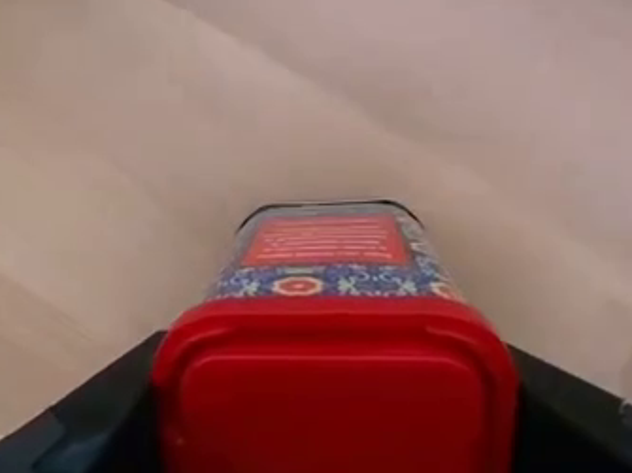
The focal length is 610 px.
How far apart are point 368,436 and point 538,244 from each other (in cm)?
11.0

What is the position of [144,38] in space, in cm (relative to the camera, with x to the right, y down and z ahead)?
(-4.9, -5.6, 17.1)

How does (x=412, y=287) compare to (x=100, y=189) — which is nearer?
(x=412, y=287)

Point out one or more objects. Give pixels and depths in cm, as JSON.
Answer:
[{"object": "red block", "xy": [336, 389], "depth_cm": 7.7}]

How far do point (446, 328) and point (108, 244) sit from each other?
129 mm

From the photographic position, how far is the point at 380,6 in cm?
16.7

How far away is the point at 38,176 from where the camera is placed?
0.178 m

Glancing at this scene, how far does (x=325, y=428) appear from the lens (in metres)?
0.078

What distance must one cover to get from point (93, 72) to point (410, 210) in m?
0.099

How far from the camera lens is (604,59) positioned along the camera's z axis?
16.5 centimetres

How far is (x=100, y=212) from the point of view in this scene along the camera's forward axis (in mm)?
178

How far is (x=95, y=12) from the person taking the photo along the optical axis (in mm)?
171

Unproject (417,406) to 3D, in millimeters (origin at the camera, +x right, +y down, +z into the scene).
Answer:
(13, 21, 78)

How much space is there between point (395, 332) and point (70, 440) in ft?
0.134

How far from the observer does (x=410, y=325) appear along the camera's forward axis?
78mm

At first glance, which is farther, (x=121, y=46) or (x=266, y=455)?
(x=121, y=46)

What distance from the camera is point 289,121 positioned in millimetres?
172

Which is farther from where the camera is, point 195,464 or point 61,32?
point 61,32
